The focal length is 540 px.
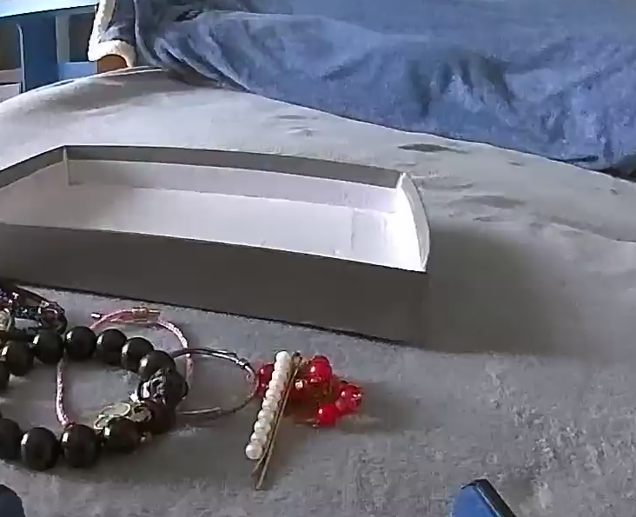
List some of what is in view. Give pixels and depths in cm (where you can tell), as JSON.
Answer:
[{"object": "shallow grey box", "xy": [169, 269], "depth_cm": 25.1}, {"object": "pearl hair pin", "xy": [271, 413], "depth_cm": 18.9}, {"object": "blue blanket", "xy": [458, 61], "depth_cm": 99.6}, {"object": "big black bead bracelet", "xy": [65, 443]}]

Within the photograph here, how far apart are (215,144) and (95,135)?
0.16m

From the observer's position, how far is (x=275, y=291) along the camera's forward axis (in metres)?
0.25

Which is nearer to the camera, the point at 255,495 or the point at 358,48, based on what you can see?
the point at 255,495

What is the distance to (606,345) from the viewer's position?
0.28 meters

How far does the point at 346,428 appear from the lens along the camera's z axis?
7.61 inches

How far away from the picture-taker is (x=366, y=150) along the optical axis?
0.64m

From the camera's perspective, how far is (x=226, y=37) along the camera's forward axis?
1.07 m

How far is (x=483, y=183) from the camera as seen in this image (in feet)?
1.93

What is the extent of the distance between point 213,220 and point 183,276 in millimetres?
130

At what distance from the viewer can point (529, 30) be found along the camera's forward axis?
1037 mm

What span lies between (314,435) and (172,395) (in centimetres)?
5.4

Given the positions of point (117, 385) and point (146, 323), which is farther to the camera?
point (146, 323)

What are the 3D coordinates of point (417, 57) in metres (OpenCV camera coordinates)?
(0.205, -0.399, 1.001)

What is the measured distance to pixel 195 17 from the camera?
1.10m

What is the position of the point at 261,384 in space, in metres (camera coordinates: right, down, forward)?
(-0.022, 0.051, 0.211)

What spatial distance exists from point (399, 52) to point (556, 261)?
0.73 meters

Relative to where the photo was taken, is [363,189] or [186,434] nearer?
[186,434]
